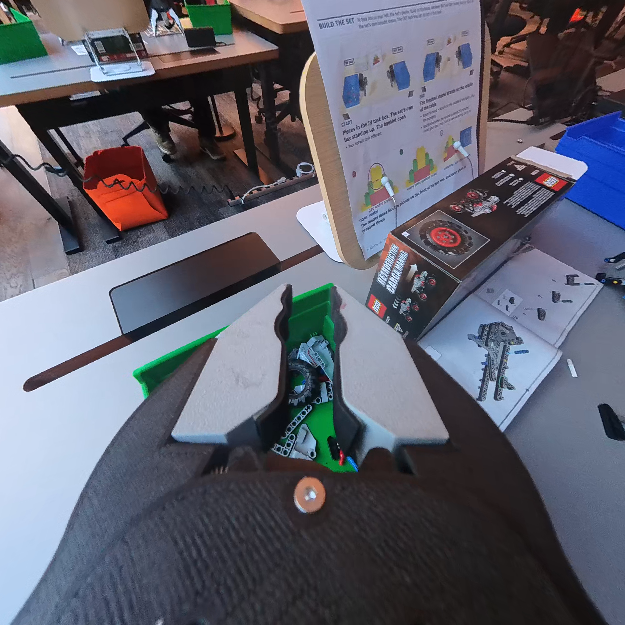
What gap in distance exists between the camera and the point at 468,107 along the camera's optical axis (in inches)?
14.97

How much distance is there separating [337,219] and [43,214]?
2228mm

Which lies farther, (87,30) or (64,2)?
(87,30)

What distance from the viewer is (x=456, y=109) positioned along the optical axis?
1.208 feet

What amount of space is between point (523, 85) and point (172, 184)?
3.781 m

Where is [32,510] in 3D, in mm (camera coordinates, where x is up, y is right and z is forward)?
(-196, -277, 259)

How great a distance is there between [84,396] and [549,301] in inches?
26.16

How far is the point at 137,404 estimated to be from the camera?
316 mm

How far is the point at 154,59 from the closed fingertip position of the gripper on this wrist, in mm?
1591

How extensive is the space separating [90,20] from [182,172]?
97.7cm

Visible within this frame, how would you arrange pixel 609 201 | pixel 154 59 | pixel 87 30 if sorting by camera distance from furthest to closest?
pixel 154 59 > pixel 87 30 > pixel 609 201

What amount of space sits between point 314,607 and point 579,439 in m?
0.420

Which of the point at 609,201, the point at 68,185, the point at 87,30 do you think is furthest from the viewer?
the point at 68,185

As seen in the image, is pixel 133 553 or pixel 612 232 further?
pixel 612 232

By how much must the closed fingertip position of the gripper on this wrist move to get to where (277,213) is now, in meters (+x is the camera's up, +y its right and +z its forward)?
(0.180, -0.068, 0.365)

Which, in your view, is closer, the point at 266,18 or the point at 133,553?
the point at 133,553

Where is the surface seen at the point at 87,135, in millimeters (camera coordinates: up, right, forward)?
(1463, -1865, 2172)

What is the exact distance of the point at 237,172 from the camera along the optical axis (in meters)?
1.928

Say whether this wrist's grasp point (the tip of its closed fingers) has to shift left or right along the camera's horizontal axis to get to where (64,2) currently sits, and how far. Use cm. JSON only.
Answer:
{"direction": "left", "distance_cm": 84.0}

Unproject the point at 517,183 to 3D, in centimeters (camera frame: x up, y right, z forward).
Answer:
(16.7, 26.5, 33.9)

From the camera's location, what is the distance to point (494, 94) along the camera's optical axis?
2.668 meters

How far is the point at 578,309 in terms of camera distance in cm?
40.1

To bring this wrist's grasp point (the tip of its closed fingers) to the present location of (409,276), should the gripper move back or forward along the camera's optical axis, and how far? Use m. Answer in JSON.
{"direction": "forward", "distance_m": 0.142}

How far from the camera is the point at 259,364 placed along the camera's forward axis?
0.083 metres

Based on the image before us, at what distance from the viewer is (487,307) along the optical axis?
37.2cm

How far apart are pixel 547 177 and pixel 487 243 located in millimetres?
177

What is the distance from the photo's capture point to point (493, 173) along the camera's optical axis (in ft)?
1.155
